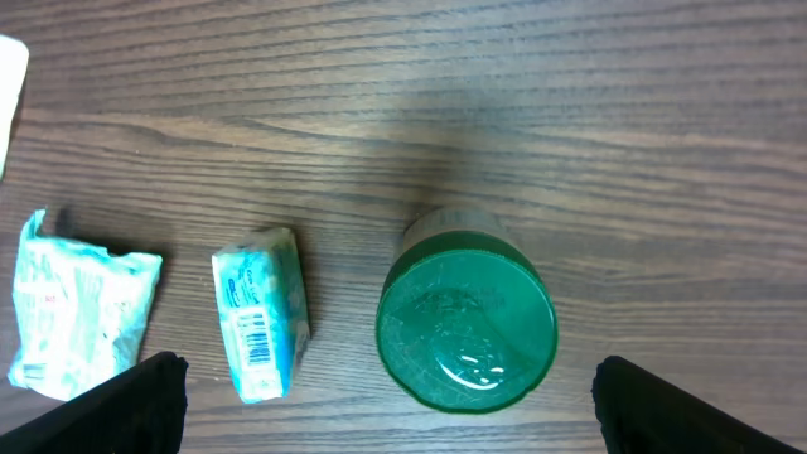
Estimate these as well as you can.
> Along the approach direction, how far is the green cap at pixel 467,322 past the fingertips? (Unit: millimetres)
Something like 40 millimetres.
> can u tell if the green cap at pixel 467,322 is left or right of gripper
Hmm, right.
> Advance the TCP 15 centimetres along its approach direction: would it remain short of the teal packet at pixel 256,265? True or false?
false
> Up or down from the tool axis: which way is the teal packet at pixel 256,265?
Go down.
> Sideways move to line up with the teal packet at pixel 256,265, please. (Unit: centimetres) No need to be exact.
Close to 7 centimetres to the left.
